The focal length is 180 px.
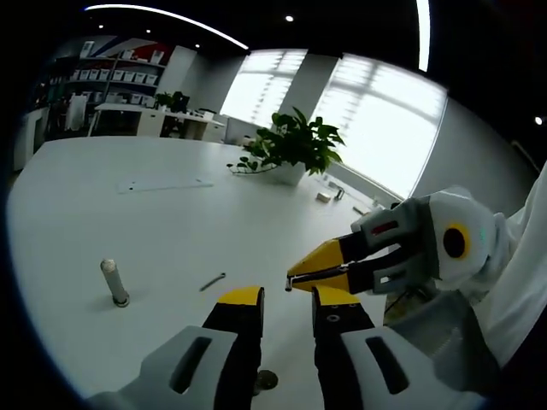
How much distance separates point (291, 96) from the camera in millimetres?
2637

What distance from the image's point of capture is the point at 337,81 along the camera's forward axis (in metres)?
2.22

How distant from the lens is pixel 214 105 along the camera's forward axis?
12.500 feet

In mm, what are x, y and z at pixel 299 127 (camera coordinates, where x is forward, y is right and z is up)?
(800, 71, 383)

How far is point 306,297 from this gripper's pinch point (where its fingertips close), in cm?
19.5

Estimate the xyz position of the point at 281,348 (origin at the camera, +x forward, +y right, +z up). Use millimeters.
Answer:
(180, -4, -180)

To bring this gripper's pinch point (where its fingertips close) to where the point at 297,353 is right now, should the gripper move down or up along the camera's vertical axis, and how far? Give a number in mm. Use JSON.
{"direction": "down", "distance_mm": 130}

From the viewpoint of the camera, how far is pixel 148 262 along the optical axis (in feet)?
0.66

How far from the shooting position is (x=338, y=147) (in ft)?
7.81

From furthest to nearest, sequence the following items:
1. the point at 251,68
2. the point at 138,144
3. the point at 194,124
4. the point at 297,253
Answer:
1. the point at 251,68
2. the point at 194,124
3. the point at 138,144
4. the point at 297,253

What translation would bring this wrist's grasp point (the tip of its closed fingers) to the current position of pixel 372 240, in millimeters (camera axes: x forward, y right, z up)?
(18, 67, 33)

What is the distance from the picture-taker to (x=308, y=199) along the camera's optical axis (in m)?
0.79

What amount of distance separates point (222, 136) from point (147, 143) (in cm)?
269.9

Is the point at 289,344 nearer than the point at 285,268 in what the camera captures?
Yes

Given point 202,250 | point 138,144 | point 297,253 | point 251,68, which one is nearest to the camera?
point 202,250

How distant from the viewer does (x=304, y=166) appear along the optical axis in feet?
2.68

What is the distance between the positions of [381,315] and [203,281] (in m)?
0.35

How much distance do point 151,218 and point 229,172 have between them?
1.438ft

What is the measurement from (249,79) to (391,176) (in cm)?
348.1

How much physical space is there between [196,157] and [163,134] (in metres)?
3.46

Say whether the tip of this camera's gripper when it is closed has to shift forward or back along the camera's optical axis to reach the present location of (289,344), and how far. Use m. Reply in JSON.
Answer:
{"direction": "forward", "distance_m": 0.075}

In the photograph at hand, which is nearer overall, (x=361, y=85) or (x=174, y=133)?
(x=361, y=85)

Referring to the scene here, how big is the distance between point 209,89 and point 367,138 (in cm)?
431.4

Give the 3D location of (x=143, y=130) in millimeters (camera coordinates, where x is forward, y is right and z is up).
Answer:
(1872, -2084, 1151)

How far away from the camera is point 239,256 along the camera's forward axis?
312 mm

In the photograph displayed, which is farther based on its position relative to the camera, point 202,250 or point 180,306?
point 202,250

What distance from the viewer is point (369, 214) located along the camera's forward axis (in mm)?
140
